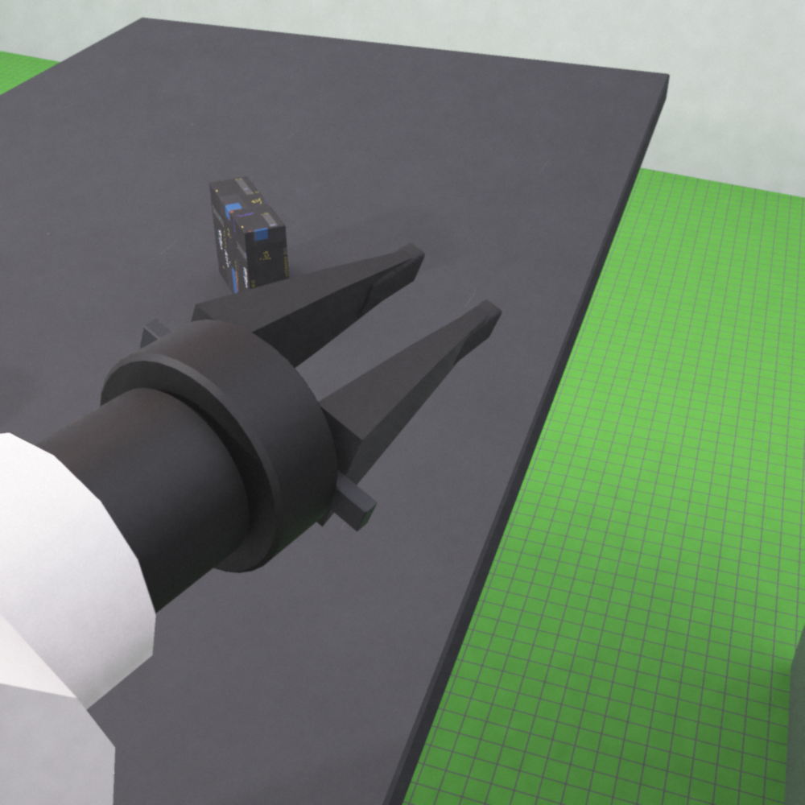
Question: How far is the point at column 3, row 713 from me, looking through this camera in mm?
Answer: 192 millimetres

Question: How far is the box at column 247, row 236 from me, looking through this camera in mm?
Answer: 686 millimetres

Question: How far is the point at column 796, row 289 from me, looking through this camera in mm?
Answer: 2504 millimetres

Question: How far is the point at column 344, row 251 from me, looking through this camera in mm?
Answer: 816 millimetres

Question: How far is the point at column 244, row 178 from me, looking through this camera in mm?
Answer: 751 millimetres

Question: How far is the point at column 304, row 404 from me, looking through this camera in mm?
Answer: 293 millimetres

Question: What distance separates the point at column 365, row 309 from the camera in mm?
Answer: 386 millimetres

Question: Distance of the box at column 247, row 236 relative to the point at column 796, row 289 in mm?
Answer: 2099 millimetres

